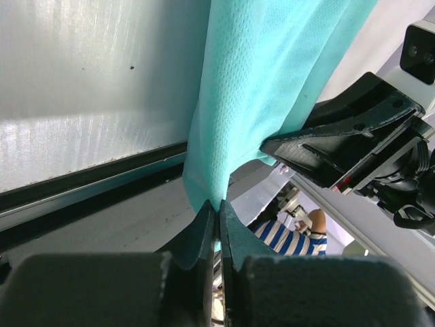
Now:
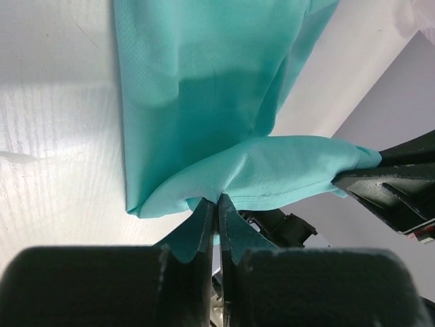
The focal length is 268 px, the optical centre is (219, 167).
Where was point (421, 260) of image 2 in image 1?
out of view
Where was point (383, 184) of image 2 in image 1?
moved
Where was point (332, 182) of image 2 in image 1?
moved
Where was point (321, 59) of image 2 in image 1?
out of view
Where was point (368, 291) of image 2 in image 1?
on the gripper
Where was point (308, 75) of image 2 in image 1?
out of view
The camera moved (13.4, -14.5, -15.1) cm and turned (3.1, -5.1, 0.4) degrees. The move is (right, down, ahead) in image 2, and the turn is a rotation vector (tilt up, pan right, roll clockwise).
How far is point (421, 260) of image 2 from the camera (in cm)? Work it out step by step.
Same point in image 1: out of view, so can't triangulate
Depth ≈ 71.1 cm
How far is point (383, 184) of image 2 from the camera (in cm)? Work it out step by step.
Same point in image 1: it moved, so can't triangulate
Depth ≈ 19.6 cm
